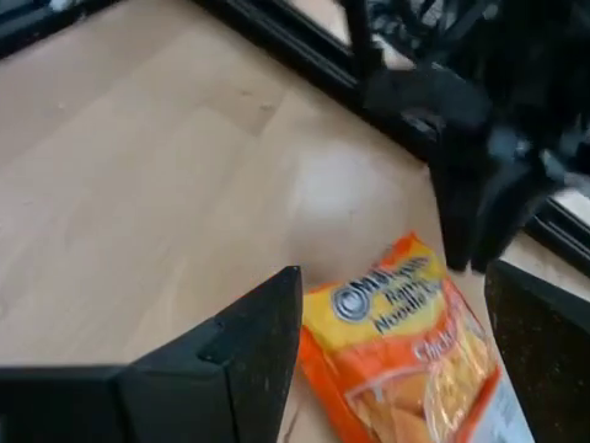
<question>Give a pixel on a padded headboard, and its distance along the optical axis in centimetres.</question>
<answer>Can't see any padded headboard</answer>
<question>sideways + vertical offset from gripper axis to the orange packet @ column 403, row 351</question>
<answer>Right 2.0 centimeters, then down 8.4 centimeters</answer>
